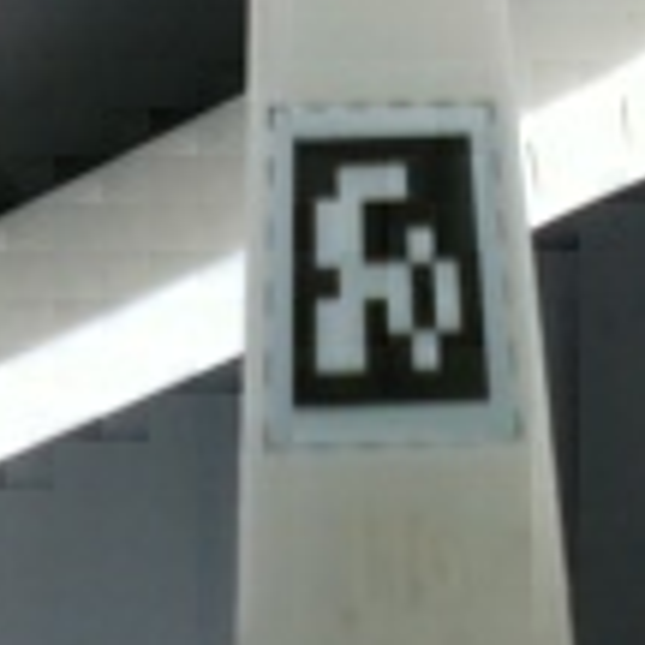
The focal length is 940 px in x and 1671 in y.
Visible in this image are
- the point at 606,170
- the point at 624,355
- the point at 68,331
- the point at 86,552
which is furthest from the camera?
the point at 86,552

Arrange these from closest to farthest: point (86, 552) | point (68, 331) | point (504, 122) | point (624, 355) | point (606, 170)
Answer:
point (504, 122) < point (606, 170) < point (68, 331) < point (624, 355) < point (86, 552)

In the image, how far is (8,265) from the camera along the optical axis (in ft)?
0.82

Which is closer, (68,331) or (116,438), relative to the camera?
(68,331)

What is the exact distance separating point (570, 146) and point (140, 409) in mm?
149

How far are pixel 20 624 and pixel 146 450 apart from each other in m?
0.09

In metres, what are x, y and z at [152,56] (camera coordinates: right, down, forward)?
(-0.042, -0.037, 0.232)

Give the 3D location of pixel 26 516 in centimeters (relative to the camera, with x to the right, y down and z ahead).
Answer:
(-10.1, 3.7, 32.4)

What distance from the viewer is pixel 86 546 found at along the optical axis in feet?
1.09

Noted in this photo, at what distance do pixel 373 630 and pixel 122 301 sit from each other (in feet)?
0.52

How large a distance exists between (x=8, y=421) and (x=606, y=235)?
16.3cm

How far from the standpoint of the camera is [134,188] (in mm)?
241

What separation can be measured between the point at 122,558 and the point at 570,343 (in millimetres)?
161

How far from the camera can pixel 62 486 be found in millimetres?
316

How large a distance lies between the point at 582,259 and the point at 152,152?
4.75 inches

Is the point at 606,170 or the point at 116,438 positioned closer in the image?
the point at 606,170

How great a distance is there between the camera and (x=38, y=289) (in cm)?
24.1

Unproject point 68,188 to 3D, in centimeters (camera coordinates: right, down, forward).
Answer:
(-6.7, -2.0, 25.1)

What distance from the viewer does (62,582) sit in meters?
0.34

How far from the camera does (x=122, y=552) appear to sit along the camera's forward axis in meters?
0.33

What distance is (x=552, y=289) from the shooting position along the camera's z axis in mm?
272

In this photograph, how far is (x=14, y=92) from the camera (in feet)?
0.78

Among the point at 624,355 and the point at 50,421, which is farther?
the point at 624,355
